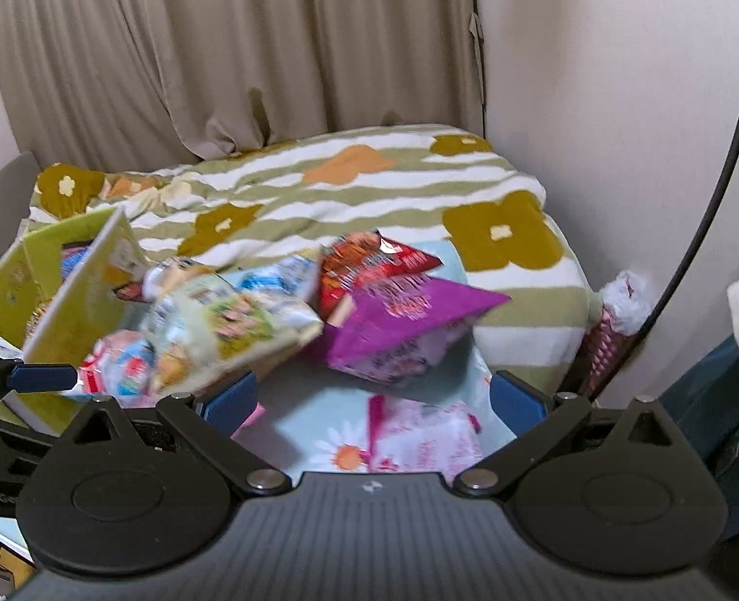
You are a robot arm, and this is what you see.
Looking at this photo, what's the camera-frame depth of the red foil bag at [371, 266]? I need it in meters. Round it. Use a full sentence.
From the viewpoint of this photo, the red foil bag at [371, 266] is 0.32 m away.
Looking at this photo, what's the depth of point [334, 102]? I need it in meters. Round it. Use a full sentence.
From the viewpoint of this photo, point [334, 102] is 1.33 m away.
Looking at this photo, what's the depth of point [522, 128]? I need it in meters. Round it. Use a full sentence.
From the viewpoint of this photo, point [522, 128] is 1.06 m away.
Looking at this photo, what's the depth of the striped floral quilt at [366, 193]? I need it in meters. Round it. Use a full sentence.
From the viewpoint of this photo, the striped floral quilt at [366, 193] is 0.91 m away.
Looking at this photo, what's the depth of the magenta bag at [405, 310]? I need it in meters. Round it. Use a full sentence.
From the viewpoint of this photo, the magenta bag at [405, 310] is 0.27 m away.
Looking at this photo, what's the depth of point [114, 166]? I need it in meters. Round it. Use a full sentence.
From the viewpoint of this photo, point [114, 166] is 1.30 m away.
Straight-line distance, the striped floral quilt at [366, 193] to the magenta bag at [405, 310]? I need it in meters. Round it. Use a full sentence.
The actual distance between the striped floral quilt at [366, 193] and the magenta bag at [405, 310] is close to 0.71 m.
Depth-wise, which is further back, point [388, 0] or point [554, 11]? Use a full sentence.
Of point [388, 0] and point [554, 11], the more distant from the viewpoint is point [388, 0].
